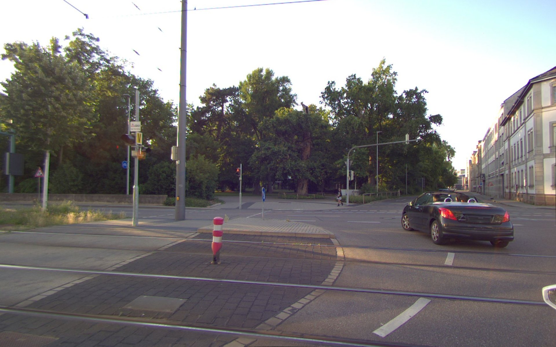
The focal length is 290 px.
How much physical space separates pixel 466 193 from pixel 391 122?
38907mm

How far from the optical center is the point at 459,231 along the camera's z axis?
6.77 meters

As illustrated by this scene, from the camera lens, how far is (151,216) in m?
13.2

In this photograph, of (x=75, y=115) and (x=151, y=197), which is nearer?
(x=75, y=115)

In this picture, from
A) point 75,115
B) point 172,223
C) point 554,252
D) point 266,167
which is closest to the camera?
point 554,252

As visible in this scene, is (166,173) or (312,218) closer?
(312,218)

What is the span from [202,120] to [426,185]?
54.6 meters

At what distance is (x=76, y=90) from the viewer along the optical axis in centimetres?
1274

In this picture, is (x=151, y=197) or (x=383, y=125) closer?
(x=151, y=197)

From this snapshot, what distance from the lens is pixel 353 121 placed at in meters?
34.8

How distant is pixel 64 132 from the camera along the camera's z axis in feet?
40.8

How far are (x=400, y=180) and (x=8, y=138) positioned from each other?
66255mm

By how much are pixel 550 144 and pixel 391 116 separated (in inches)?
744

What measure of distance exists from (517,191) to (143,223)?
45.2 meters

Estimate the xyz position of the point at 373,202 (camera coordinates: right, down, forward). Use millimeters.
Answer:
(8825, 2469, 26954)

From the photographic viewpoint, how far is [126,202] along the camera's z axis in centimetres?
2384

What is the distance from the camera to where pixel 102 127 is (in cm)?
2524

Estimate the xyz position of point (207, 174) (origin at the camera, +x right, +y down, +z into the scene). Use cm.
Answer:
(-680, -6, 2655)

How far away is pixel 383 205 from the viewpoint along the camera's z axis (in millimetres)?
23118

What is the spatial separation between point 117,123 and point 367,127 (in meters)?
35.0

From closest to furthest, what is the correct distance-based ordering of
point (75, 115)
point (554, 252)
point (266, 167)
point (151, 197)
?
point (554, 252)
point (75, 115)
point (151, 197)
point (266, 167)

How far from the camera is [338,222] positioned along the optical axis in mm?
11756

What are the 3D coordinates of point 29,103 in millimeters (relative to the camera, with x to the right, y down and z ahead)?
(-10549, -2918, 11992)
